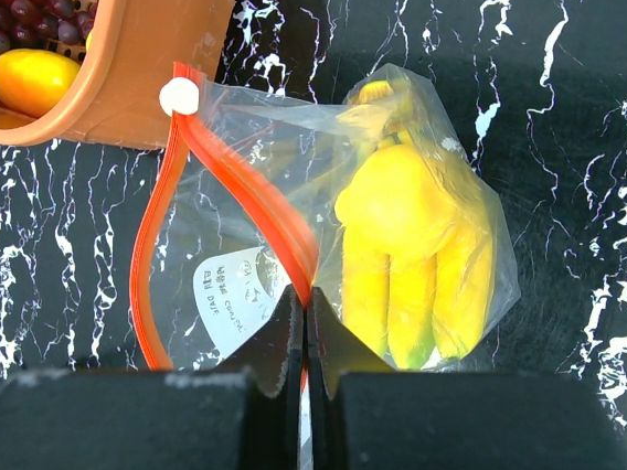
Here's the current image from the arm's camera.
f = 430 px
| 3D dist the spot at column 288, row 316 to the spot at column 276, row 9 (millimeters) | 353 |
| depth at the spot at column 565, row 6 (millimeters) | 319 |
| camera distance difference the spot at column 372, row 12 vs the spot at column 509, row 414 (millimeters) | 328 |
